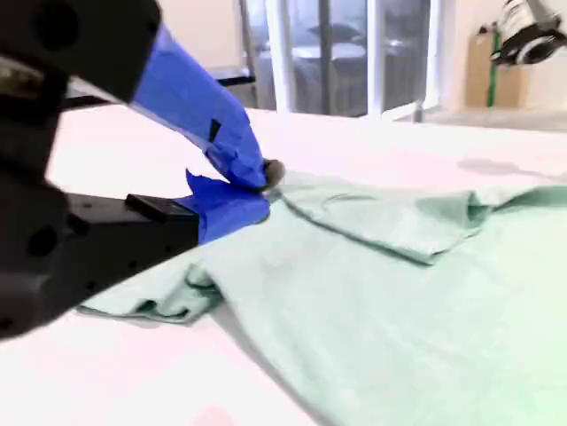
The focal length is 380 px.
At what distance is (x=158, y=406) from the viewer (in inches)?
5.68

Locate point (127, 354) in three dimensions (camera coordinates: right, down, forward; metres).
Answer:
(-0.077, 0.072, 0.170)

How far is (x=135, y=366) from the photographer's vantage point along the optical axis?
0.163 meters

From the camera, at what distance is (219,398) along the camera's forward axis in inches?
5.72

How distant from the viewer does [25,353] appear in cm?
17.3

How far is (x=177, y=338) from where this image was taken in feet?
0.581

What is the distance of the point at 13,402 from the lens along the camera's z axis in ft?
0.489

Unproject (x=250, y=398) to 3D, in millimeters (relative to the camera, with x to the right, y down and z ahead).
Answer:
(-20, 79, 144)

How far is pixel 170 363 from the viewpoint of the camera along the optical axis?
0.163m

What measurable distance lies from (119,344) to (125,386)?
0.089 ft

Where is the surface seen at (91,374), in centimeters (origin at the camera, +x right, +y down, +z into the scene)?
(-8.7, 7.7, 16.1)

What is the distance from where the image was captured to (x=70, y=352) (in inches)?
6.79

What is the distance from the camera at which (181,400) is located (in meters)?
0.146
